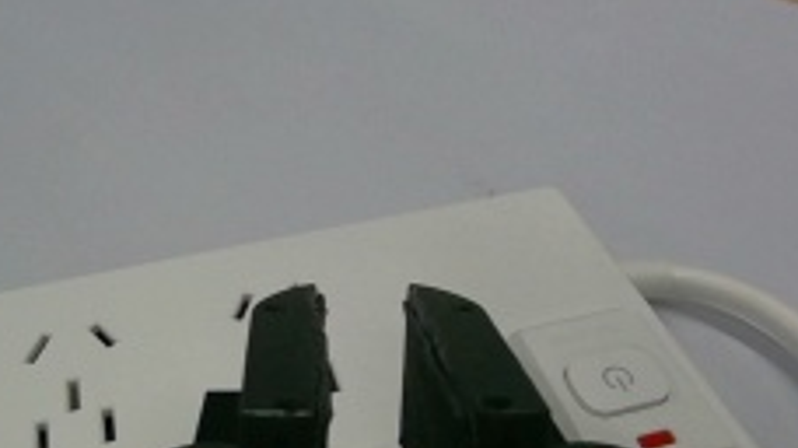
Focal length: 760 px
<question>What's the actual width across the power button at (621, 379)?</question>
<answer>17 millimetres</answer>
